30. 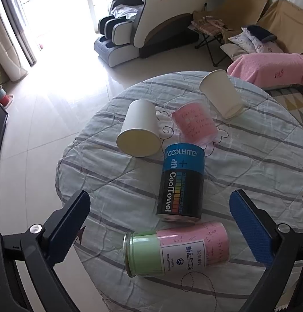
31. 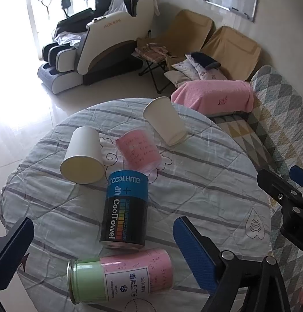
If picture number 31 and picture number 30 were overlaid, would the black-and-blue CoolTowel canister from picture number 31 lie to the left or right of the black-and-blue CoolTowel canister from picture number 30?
Left.
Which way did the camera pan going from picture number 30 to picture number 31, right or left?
Right.
